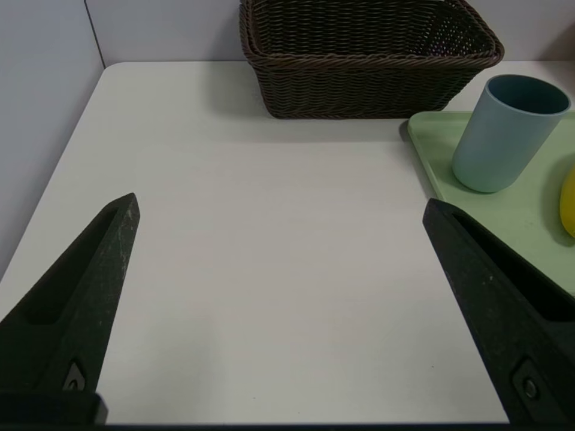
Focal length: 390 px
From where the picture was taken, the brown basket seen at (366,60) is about 424 millimetres away.
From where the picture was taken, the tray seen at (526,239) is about 396 millimetres away.
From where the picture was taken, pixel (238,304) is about 330 millimetres away.
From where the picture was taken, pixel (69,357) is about 70 millimetres away.
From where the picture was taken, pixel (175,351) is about 298 millimetres away.
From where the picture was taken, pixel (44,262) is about 345 millimetres away.
